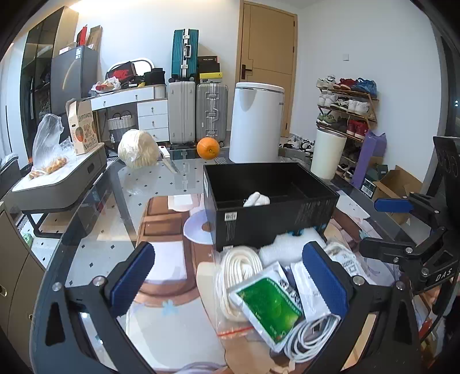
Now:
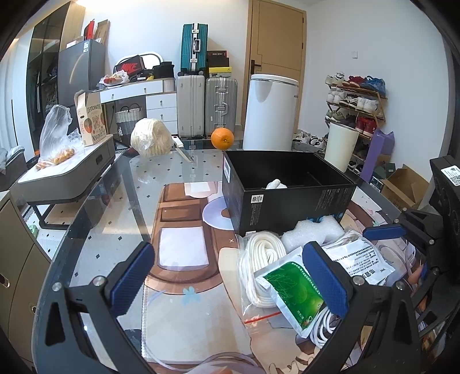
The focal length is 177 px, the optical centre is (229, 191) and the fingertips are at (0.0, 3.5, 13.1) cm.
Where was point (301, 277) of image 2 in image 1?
[276, 293]
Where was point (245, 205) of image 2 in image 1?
[218, 223]
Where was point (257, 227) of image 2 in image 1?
[234, 242]
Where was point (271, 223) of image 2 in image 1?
[249, 238]
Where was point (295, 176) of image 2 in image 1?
[278, 186]
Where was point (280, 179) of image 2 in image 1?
[260, 191]
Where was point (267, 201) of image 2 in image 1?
[242, 218]
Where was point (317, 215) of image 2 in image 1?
[298, 228]
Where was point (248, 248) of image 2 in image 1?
[224, 264]
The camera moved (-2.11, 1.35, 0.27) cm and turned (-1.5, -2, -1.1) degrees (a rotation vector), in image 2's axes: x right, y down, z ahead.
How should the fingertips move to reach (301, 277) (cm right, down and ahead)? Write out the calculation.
Match in image 1: (276, 293)
Lens distortion: too large to triangulate
Estimated depth ≈ 14.4 cm
Right of the camera ≈ 6.9 cm
Down from the camera ≈ 8.2 cm
Offset = (right, down, depth) − fingertips = (6.9, 8.2, 14.4) − (0.0, 3.5, 13.1) = (6.9, 4.7, 1.3) cm
Is that point where the fingertips would close? no
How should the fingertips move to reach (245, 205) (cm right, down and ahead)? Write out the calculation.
Match in image 1: (218, 223)
Lens distortion: small
Without the rotation = (218, 223) rotated by (1.5, 2, 1.1) degrees = (224, 218)
Shift in x = 224 − 245 = -21 px
Pixels from centre = 224 − 229 = -5 px
Depth = (focal length × move right − pixels from centre × move ahead) / shift = (177 × (-2.11) − (-5) × 0.27) / (-21) = (-373.47 − (-1.35)) / (-21) = -372.12 / (-21) = 17.7 cm
Right of the camera = (x − centre x) × depth / focal length = (245 − 229) × 17.7 / 177 = 1.6 cm
Down from the camera = (y − centre y) × depth / focal length = (205 − 191) × 17.7 / 177 = 1.4 cm
Offset = (right, down, depth) − fingertips = (1.6, 1.4, 17.7) − (0.0, 3.5, 13.1) = (1.6, -2.1, 4.6) cm
Is that point where the fingertips would close? no
